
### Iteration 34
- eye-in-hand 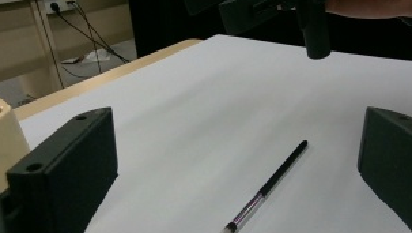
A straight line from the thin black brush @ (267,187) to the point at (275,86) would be 23.2 centimeters long.
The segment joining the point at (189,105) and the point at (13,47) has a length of 139.6 centimeters.
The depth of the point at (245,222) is 25.4 centimeters.
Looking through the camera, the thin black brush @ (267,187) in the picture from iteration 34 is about 28.1 centimeters away.

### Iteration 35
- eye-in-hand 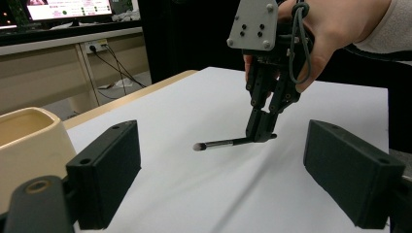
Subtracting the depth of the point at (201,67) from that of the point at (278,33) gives -125.4 centimeters.
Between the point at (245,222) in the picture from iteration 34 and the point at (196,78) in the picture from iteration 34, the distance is 31.5 centimeters.
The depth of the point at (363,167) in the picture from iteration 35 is 6.6 centimeters.
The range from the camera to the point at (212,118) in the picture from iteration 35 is 42.7 centimeters.
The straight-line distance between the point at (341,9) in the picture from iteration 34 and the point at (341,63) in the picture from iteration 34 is 29.2 centimeters.
